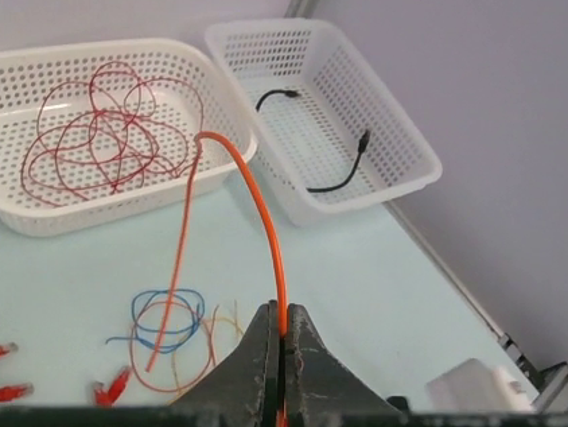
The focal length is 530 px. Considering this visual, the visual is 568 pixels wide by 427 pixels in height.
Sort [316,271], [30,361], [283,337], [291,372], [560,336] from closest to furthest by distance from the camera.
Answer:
[291,372] < [283,337] < [30,361] < [316,271] < [560,336]

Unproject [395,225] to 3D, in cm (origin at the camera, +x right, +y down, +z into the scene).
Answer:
(17.7, 2.0, 84.1)

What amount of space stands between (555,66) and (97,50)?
0.592 m

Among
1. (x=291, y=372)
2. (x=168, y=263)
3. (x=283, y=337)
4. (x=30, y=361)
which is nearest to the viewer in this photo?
(x=291, y=372)

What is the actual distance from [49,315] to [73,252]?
0.278ft

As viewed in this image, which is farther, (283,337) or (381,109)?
(381,109)

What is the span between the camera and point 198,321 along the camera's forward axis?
2.064ft

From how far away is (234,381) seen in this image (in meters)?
0.088

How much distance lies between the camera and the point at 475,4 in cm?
72.1

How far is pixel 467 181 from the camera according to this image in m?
0.819

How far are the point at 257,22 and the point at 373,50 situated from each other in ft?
0.627

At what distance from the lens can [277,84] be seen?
3.022ft

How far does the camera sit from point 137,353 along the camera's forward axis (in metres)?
0.581

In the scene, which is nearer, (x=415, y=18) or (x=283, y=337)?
(x=283, y=337)

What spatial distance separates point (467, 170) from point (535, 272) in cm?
18.5

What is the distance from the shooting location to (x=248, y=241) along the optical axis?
0.723m

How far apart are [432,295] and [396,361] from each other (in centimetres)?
13.8

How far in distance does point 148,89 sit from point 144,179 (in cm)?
15.9

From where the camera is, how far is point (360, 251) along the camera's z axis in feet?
2.574

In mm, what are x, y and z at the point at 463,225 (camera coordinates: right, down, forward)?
(292, 20, 851)

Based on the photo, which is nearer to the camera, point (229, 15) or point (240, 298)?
point (240, 298)

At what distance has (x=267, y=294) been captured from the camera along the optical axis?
68.5 centimetres

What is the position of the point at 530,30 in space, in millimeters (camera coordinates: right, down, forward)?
(314, -232, 680)
